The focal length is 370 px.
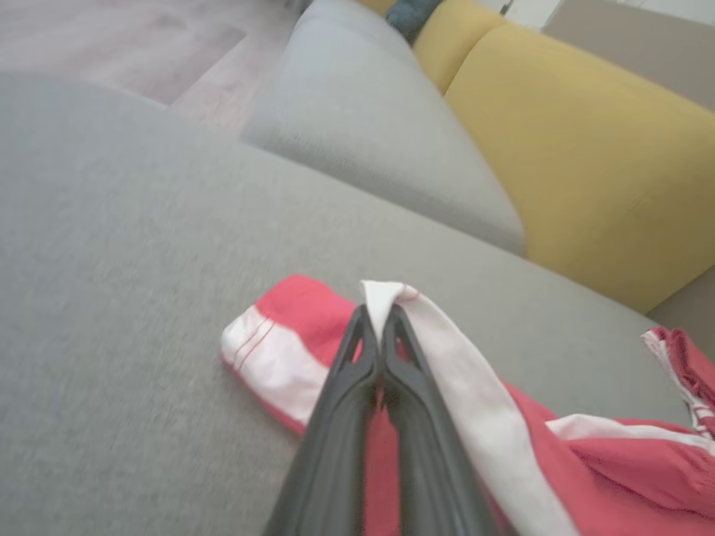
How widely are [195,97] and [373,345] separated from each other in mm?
1389

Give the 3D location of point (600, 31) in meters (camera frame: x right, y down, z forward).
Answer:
(0.849, -0.831, 1.223)

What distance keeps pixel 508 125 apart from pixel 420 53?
1234 mm

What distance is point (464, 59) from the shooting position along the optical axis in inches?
58.73

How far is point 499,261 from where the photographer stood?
44.1cm

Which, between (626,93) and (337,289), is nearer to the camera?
(337,289)

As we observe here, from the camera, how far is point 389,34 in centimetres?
180.2

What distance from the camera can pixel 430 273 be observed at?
338mm

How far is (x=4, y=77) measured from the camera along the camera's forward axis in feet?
1.017

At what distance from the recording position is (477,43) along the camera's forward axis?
1.387 m

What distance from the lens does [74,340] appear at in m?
0.173

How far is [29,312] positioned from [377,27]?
6.695 feet

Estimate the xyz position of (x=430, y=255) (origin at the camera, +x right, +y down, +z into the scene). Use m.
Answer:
(0.075, -0.013, 0.369)

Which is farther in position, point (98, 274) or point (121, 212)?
point (121, 212)

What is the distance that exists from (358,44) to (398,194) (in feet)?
2.626

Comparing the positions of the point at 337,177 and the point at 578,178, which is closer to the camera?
the point at 337,177

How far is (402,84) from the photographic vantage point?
1008 millimetres
